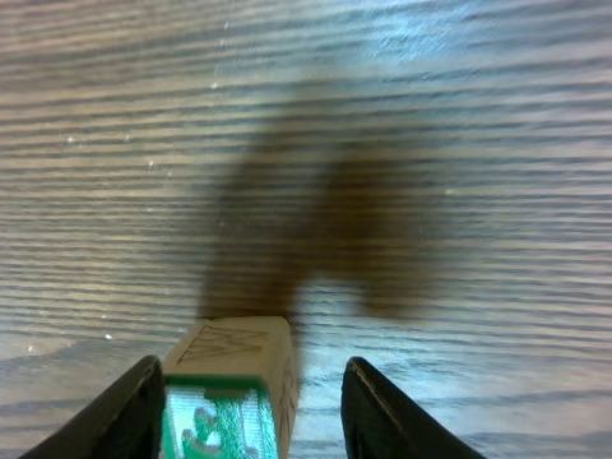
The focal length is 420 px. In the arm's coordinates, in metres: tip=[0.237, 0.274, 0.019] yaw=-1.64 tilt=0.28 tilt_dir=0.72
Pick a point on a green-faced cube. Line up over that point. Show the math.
Green-faced cube: at (231, 371)
Going straight down, the gripper lands at: (250, 379)
Offset right in the image ≈ -0.004 m
Offset up in the image ≈ 0.002 m
Image right, in the arm's axes = (cos(yaw), sin(yaw)) = (cos(-1.64), sin(-1.64)) = (-0.069, -0.998)
Image up, in the arm's axes = (-sin(yaw), cos(yaw)) = (0.998, -0.069)
Move = offset right × image right + offset up × image up = -0.004 × (-0.069, -0.998) + 0.002 × (0.998, -0.069) = (0.002, 0.004) m
Goal = tip + move = (0.237, 0.274) + (0.002, 0.004) = (0.239, 0.278) m
Length of the move = √(0.002² + 0.004²) = 0.004 m
Lined up before the move (within 0.02 m)? 0.004 < 0.02, so yes
